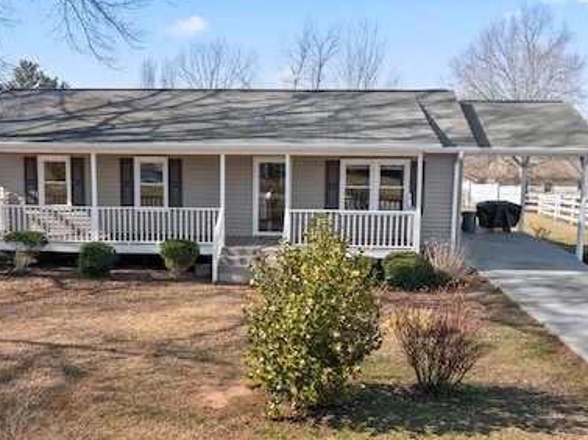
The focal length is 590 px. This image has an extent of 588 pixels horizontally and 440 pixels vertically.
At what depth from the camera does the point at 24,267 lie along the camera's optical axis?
12964 millimetres

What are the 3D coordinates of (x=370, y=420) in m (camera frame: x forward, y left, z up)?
(5.67, -0.73, -1.94)

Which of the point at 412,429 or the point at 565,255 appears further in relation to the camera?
the point at 565,255

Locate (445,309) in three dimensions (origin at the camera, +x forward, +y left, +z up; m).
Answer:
(6.71, -1.70, -1.01)

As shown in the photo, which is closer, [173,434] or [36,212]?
[173,434]

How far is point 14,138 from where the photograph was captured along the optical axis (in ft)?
44.6

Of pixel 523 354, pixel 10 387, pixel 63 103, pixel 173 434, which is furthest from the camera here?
pixel 63 103

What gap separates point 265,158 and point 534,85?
3212cm

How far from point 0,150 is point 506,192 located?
1298 inches

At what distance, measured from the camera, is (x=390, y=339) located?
834 cm

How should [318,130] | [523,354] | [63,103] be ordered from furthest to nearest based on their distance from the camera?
[63,103] > [318,130] > [523,354]

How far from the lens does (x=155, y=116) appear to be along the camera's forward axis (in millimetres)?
15500

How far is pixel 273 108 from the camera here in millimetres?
15985

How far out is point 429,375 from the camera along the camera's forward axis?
6.25m

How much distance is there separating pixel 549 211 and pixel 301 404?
28.2 meters

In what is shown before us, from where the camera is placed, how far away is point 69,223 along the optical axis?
14.2 metres

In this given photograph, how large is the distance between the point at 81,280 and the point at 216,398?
7.37 meters

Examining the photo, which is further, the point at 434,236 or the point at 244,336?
the point at 434,236

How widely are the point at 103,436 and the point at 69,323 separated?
4.23 m

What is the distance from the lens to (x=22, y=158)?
14.7 metres

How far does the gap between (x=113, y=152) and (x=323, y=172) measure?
5012mm

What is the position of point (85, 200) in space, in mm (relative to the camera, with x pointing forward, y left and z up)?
(14696, 5294, 490)

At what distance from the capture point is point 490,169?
5484 cm
